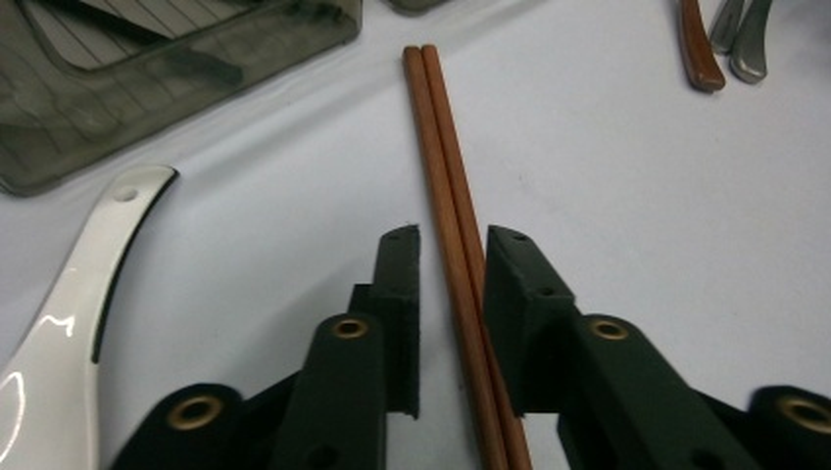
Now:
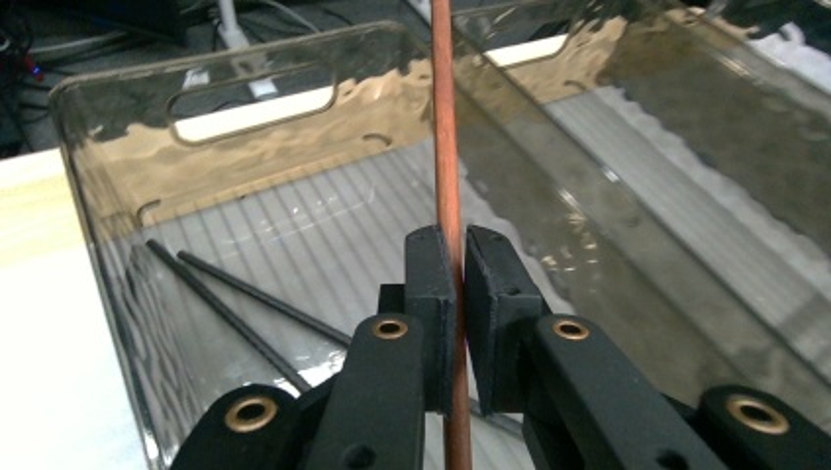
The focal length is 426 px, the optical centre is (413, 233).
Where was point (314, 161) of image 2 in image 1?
out of view
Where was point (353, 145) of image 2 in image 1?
out of view
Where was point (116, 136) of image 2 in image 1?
out of view
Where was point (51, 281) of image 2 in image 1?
out of view
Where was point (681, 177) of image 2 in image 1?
out of view
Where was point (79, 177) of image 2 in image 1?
out of view
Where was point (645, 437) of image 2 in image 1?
on the gripper
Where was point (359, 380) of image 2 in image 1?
on the gripper
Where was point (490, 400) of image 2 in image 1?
on the gripper
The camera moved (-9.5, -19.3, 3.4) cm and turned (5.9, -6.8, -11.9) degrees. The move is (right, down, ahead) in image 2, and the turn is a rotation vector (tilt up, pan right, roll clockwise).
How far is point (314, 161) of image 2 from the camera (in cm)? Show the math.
In image 1: out of view, so can't triangulate
Depth by eye ≈ 25.2 cm
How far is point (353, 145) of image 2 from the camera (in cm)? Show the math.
In image 1: out of view, so can't triangulate
Depth by eye ≈ 26.3 cm
